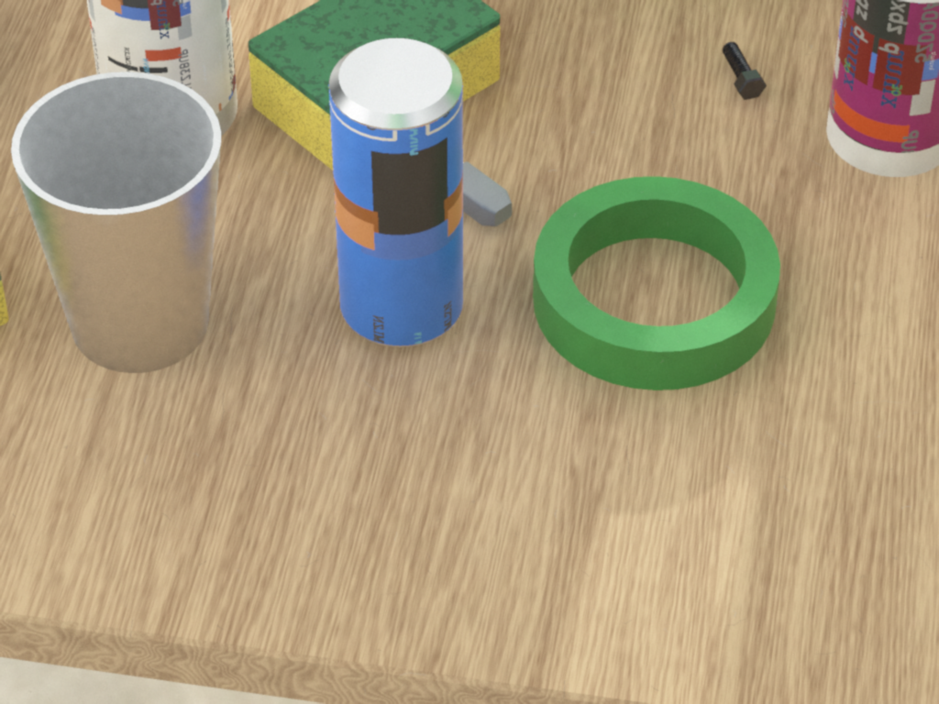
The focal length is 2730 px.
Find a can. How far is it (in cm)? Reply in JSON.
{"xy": [398, 190], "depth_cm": 109.2}
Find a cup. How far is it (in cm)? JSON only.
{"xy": [130, 254], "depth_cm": 109.0}
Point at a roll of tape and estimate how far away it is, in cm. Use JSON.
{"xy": [653, 346], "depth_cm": 113.3}
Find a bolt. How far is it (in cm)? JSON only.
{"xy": [743, 72], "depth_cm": 126.5}
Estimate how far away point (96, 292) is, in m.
1.11
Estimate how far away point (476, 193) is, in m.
1.21
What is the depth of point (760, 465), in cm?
112.1
